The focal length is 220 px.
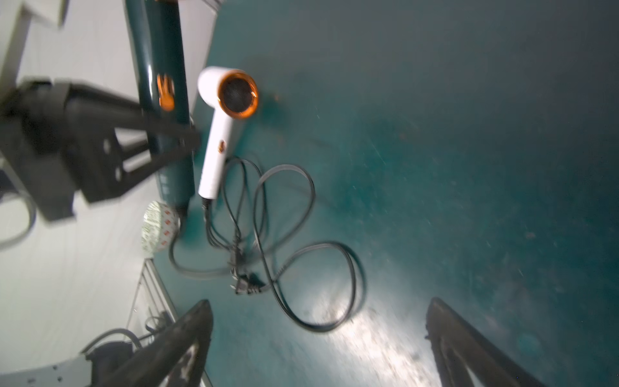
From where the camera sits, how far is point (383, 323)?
0.725 feet

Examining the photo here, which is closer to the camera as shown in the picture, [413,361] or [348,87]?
[413,361]

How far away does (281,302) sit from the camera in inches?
12.07

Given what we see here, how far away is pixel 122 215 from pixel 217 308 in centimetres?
43.9

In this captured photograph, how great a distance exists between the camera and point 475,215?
0.621 feet

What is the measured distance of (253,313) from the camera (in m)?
0.340

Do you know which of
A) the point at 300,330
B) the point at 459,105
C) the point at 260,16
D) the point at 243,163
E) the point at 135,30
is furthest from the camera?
the point at 260,16

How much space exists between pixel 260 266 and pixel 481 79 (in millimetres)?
352

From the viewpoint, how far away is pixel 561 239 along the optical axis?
0.514 ft

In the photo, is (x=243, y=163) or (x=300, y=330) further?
(x=243, y=163)

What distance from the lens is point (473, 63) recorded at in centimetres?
20.9

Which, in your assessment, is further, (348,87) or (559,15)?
(348,87)

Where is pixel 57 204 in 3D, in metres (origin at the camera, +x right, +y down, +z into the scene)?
(-0.167, 0.010, 0.140)

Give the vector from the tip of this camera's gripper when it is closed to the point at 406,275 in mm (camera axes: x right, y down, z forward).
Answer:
(89, 29, 120)

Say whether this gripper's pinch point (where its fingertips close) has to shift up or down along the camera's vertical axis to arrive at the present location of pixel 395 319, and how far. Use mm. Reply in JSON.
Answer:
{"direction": "down", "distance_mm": 70}

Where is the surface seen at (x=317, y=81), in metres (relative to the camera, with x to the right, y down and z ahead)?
(0.002, -0.154, 0.332)

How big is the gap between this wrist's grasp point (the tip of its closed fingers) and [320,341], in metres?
0.206

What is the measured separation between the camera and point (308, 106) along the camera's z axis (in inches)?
13.18

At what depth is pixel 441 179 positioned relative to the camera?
0.209m

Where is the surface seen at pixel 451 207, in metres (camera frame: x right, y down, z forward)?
(0.125, 0.016, 0.201)

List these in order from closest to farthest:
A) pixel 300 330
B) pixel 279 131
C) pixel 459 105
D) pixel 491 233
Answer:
pixel 491 233, pixel 459 105, pixel 300 330, pixel 279 131

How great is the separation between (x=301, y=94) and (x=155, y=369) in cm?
34.4

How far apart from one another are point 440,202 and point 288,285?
0.219 metres

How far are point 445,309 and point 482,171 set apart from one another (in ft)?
0.506

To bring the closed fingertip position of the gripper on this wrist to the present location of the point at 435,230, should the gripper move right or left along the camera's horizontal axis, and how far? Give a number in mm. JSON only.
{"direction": "right", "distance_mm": 113}

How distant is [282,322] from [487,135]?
31.2 centimetres

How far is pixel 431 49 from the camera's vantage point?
0.235m
